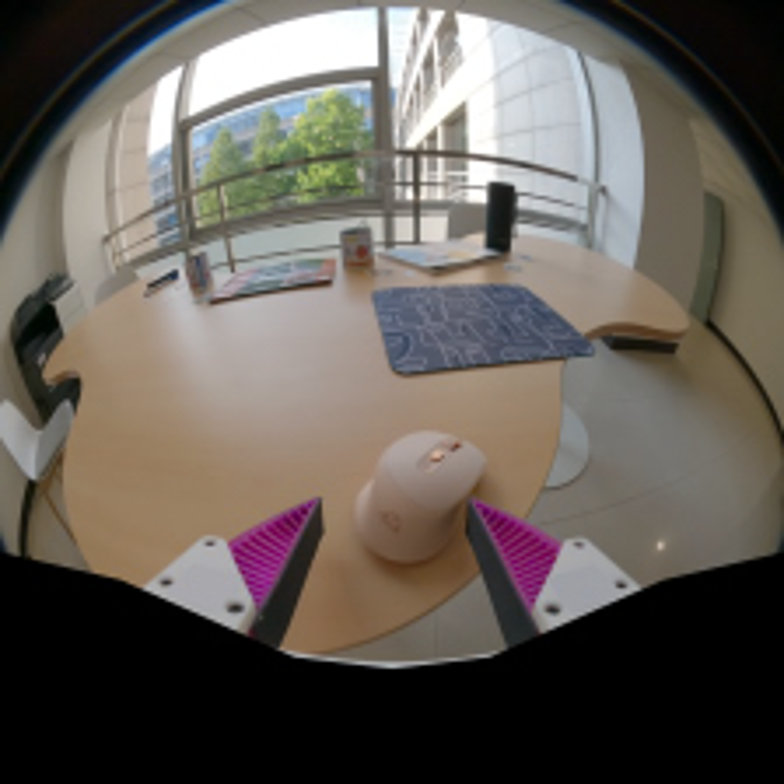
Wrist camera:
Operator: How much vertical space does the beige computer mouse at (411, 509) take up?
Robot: 4.4 cm
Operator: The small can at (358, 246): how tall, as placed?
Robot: 8.6 cm
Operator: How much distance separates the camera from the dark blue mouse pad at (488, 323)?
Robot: 42.1 cm
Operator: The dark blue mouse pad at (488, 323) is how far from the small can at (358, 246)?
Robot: 34.7 cm
